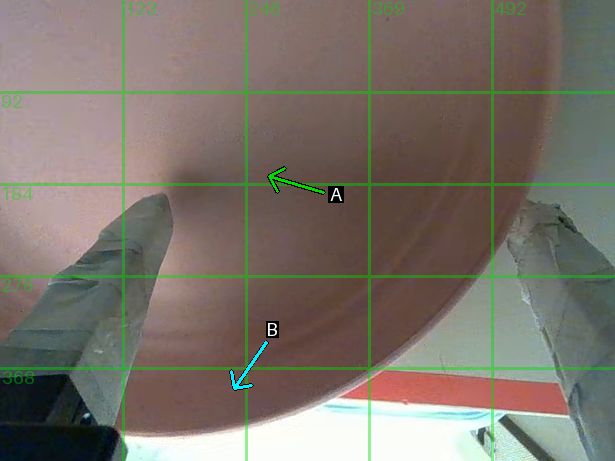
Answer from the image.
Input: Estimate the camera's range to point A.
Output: about 13.7 cm
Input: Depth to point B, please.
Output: about 11.7 cm
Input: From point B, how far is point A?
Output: about 6.0 cm
